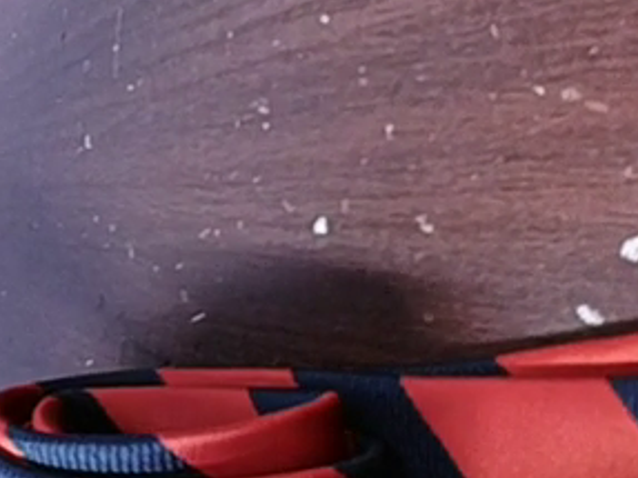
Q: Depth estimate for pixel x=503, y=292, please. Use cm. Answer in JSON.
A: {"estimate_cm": 9.9}
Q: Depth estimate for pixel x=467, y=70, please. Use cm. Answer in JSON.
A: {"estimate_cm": 10.4}
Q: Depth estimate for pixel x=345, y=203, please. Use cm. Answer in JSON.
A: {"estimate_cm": 12.1}
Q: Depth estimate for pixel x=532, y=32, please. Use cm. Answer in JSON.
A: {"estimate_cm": 9.6}
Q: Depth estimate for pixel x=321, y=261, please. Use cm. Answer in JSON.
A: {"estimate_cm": 12.4}
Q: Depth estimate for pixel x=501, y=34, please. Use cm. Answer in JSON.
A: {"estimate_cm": 10.0}
